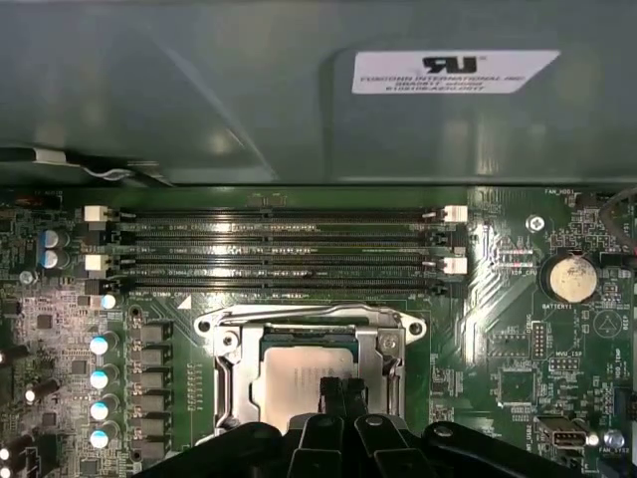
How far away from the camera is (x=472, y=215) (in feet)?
0.57

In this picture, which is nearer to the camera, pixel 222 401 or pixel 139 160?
pixel 139 160

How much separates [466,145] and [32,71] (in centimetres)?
10.3

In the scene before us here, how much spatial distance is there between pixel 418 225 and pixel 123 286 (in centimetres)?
13.2

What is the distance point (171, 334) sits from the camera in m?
0.18

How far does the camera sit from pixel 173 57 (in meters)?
0.06

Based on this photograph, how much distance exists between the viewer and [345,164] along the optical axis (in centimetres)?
14.1

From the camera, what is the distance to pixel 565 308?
173mm

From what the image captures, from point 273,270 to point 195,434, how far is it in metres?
0.08

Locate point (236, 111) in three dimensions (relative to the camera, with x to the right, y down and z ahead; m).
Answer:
(-0.018, -0.029, 0.088)

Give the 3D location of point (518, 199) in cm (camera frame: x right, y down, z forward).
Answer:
(8.9, -1.9, 17.3)

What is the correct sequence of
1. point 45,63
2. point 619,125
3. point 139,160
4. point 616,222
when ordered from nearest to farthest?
point 45,63
point 619,125
point 139,160
point 616,222

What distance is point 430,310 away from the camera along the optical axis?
174mm

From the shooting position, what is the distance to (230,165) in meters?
0.15

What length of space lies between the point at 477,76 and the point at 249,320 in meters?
0.14

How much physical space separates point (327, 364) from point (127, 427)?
97 millimetres

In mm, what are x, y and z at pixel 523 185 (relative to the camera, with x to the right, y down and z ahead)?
(89, -25, 168)

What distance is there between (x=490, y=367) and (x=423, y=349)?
0.03 meters

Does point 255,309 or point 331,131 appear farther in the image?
point 255,309

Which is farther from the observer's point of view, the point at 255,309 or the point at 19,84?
the point at 255,309

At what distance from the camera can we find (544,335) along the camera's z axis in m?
0.17

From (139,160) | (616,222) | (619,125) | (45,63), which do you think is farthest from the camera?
(616,222)

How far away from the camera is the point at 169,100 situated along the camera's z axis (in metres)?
0.08
